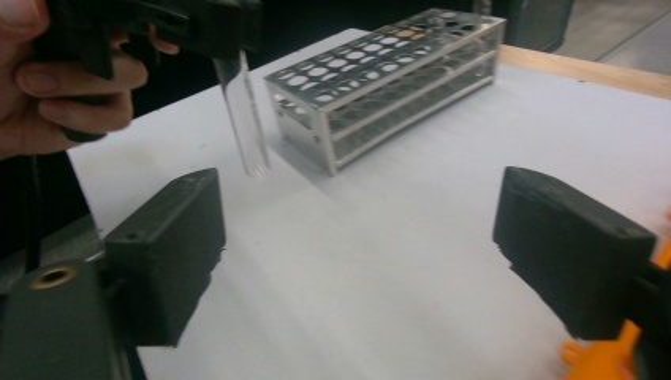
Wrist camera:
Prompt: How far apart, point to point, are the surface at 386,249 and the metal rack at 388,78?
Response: 15 centimeters.

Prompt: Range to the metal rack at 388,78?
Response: 31 centimeters.

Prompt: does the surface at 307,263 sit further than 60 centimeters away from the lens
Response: No.

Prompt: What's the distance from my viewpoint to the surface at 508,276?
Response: 23 centimeters.

